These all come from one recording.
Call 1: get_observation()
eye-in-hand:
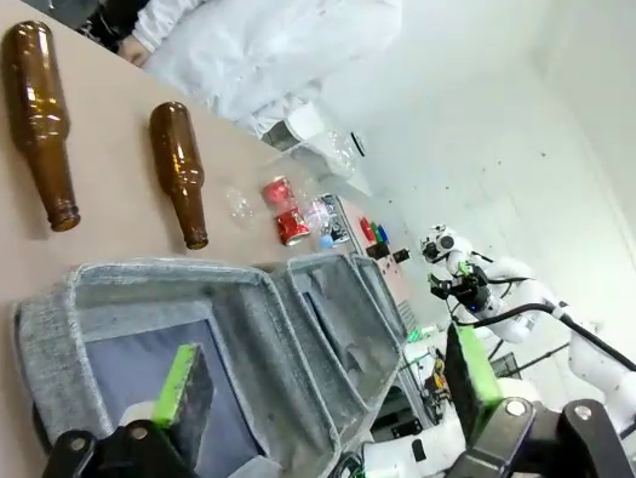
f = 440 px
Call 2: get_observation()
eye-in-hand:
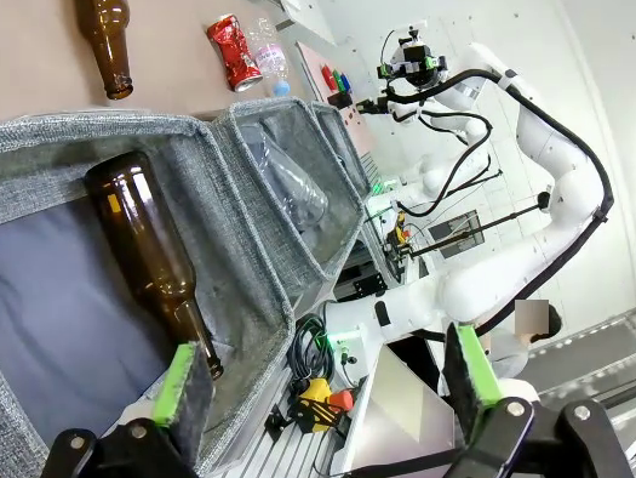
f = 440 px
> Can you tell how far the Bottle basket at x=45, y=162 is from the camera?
about 0.27 m
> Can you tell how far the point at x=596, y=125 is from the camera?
about 2.71 m
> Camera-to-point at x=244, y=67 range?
about 0.65 m
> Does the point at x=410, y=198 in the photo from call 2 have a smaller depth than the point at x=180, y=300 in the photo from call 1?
no
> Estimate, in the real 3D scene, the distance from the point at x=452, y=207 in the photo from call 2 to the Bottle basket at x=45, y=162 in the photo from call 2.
about 2.80 m
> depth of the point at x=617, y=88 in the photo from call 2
about 2.29 m
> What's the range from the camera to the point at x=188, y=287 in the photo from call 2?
about 0.34 m
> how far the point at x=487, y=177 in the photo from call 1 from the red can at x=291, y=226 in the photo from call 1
about 2.67 m
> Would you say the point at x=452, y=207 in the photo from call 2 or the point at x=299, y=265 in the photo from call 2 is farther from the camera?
the point at x=452, y=207 in the photo from call 2
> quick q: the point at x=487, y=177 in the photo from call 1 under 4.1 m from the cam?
yes
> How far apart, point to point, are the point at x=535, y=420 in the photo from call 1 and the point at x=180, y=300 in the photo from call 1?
about 0.38 m
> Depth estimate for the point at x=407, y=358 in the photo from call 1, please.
about 1.95 m
